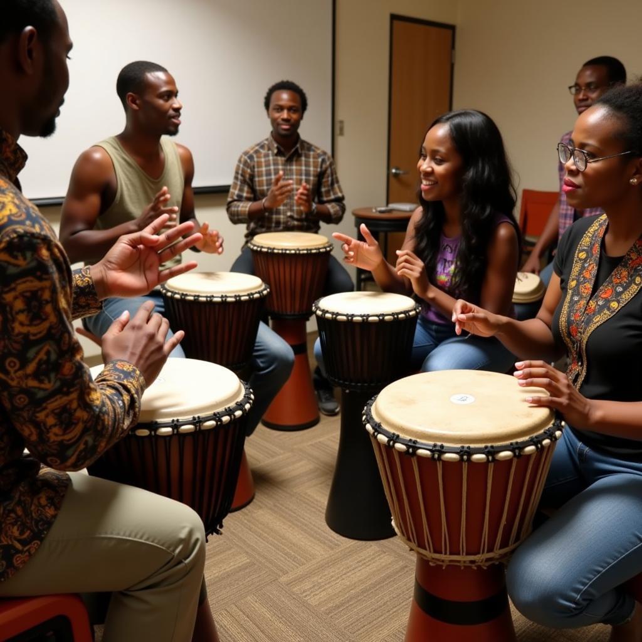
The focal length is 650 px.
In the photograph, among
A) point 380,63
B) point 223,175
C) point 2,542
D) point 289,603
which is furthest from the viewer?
point 380,63

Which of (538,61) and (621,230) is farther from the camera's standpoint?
(538,61)

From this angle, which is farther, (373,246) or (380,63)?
(380,63)

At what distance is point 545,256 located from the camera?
456cm

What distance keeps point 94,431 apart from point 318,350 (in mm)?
1702

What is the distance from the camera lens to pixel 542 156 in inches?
209

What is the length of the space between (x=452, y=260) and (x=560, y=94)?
3370 millimetres

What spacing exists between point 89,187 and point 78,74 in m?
1.38

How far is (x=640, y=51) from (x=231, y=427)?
14.7 feet

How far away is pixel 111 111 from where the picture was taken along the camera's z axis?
3.71 metres

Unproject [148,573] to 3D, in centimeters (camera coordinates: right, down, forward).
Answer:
(-32, 47, 121)

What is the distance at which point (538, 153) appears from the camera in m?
5.32

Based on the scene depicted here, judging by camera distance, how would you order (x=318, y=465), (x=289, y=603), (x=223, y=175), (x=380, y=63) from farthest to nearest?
(x=380, y=63) → (x=223, y=175) → (x=318, y=465) → (x=289, y=603)

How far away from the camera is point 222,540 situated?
7.66 feet

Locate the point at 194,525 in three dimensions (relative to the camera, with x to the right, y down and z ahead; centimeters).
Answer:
(-24, 39, 125)

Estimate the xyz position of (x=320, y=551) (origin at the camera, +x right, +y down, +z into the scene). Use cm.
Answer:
(0, 80, 226)

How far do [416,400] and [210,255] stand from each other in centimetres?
301

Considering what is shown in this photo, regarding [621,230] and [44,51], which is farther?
[621,230]

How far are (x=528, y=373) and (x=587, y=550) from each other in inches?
15.5

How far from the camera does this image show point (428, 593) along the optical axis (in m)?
1.59

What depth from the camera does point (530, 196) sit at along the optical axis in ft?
17.2

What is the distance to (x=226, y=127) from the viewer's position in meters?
4.26

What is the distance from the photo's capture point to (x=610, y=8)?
4734mm
